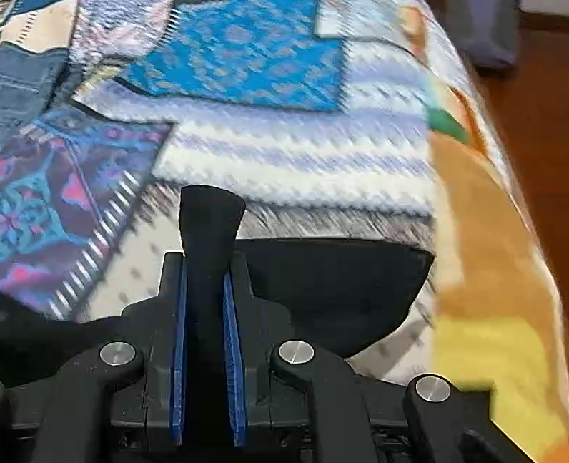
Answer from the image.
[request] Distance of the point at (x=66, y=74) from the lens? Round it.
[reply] 52 cm
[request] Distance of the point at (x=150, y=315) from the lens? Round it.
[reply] 9 cm
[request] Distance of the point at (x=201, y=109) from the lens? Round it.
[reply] 41 cm
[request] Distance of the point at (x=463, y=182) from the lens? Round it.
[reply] 36 cm
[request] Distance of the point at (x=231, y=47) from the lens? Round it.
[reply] 48 cm
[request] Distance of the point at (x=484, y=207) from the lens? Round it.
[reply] 35 cm
